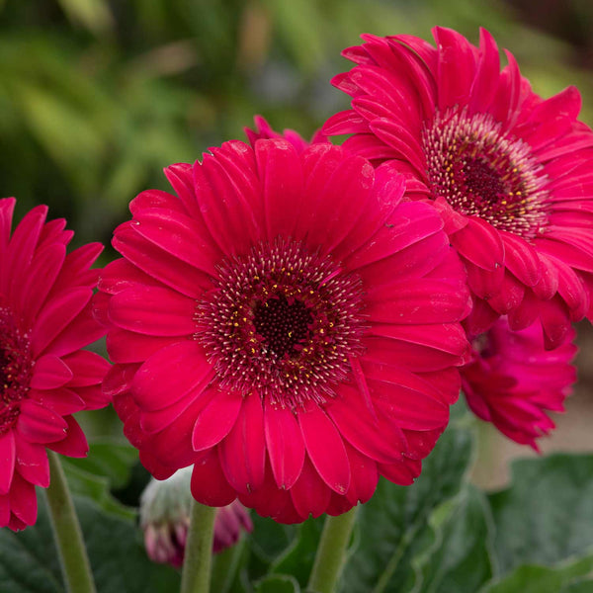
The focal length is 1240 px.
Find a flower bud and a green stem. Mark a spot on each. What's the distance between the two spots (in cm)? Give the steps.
Flower bud: at (177, 519), depth ≈ 36.1 cm
Green stem: at (67, 531), depth ≈ 33.5 cm
Difference in the image plane ≈ 2.7 cm
Depth difference = 36.1 - 33.5 = 2.6 cm
Distance = √(difference in the image plane² + depth difference²) = √(2.7² + 2.6²) = 3.7 cm
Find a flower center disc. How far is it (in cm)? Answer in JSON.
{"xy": [281, 324], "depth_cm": 34.8}
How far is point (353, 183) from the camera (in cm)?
30.5
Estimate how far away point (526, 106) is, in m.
0.349
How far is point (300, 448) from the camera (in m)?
0.304
